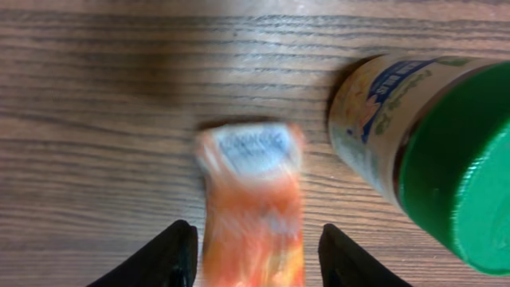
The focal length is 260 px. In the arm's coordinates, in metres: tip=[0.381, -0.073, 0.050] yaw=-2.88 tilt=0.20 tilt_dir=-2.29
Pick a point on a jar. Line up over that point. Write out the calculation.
Jar: at (420, 112)
Spot straight below the gripper: (243, 192)
Offset right in the picture ≈ 0.051 m
Offset up in the picture ≈ 0.047 m
Picture right, in the arm's axes = (cos(yaw), sin(yaw)) = (cos(-2.88), sin(-2.88)) = (-0.966, -0.259)
Picture up, in the arm's axes = (-sin(yaw), cos(yaw)) = (0.259, -0.966)
Move = offset right × picture right + offset up × picture up = 0.051 × (-0.966, -0.259) + 0.047 × (0.259, -0.966) = (-0.037, -0.059) m
New position = tip + move = (0.381, -0.073) + (-0.037, -0.059) = (0.344, -0.132) m
Distance to move = √((-0.037)² + (-0.059)²) = 0.070 m
Lined up to begin with (within 0.02 m)? 0.070 ≥ 0.02, so no
